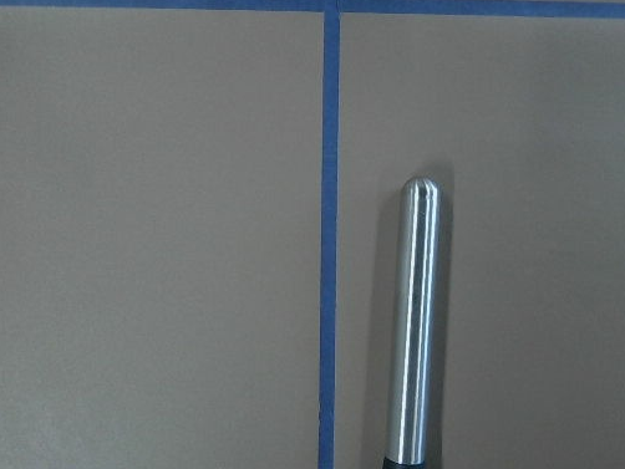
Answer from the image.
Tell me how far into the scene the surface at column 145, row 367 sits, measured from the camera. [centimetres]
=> 37.1
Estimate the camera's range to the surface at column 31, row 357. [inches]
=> 14.6
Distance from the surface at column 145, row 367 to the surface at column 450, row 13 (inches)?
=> 11.5
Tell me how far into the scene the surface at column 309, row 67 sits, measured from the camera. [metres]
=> 0.356
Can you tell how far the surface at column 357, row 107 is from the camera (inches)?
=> 14.1
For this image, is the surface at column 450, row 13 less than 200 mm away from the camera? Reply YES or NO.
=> NO.
